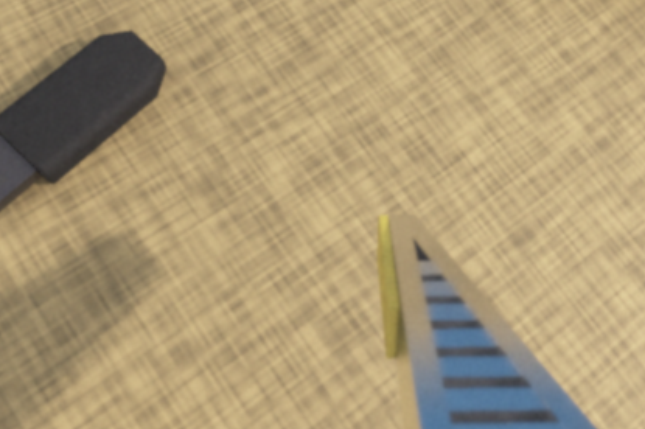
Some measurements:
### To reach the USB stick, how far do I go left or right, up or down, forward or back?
0.7 in to the left, 0.1 in up, 1.6 in forward

